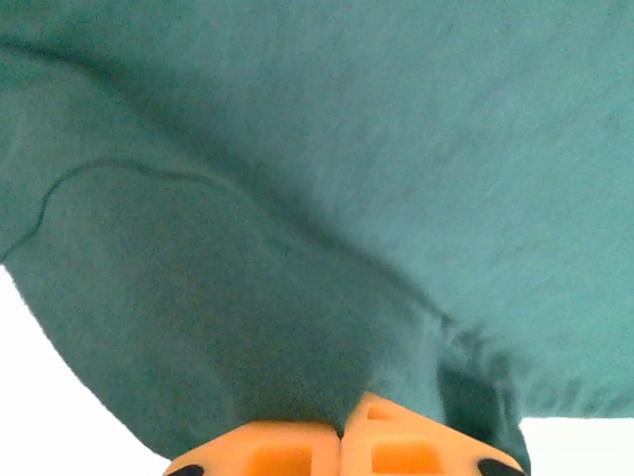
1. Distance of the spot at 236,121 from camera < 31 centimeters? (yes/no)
yes
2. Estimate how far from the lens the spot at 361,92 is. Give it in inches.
around 8 inches
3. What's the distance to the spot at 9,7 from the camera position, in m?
around 0.16 meters
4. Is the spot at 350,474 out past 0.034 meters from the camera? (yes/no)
yes
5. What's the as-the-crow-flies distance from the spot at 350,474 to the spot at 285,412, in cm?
around 3 centimeters
